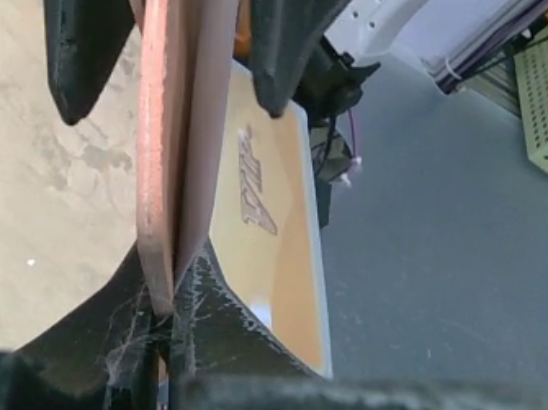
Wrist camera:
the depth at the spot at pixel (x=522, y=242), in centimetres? 88.0 cm
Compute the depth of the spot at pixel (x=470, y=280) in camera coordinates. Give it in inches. 30.6 in
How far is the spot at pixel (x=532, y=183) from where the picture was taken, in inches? 38.4 in
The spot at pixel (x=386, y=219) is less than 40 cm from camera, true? Nope
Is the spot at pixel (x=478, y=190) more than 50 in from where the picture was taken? Nope
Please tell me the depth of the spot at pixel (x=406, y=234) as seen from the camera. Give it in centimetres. 75.5 cm
